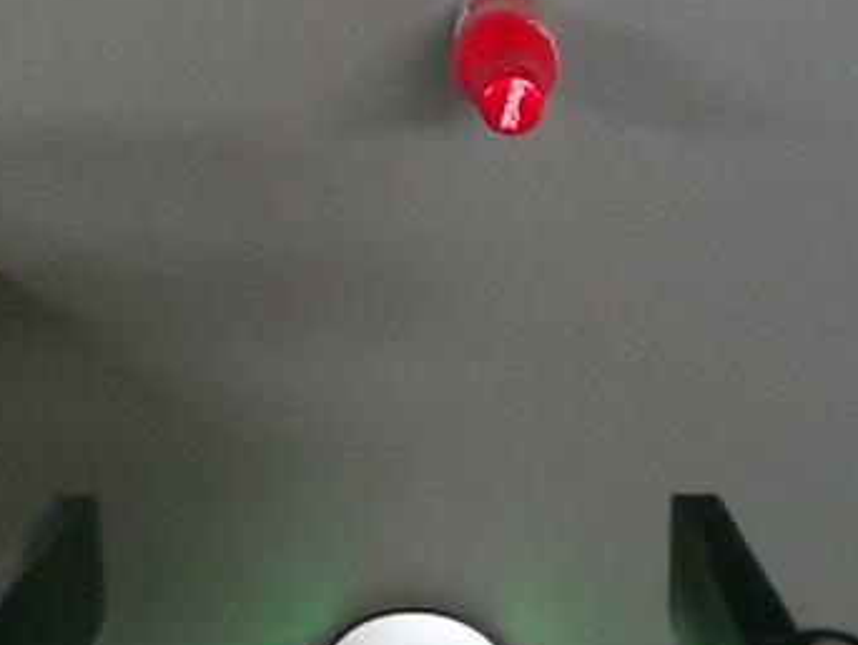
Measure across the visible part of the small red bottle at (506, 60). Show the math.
Actual size: about 5.1 cm
Edge pixels: (452, 60), (558, 60)
Size in the image = 558 - 452 = 106 px
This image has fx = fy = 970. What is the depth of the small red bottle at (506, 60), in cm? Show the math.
Distance from the camera = focal length * actual size / size in the image = 970 * 5.1 / 106 = 46.7 cm
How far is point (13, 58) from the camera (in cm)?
59.8
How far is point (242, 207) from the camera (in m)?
0.63
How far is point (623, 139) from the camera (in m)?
0.61
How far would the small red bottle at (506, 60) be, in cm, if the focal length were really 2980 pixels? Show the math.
Distance from the camera = focal length * actual size / size in the image = 2980 * 5.1 / 106 = 143.4 cm
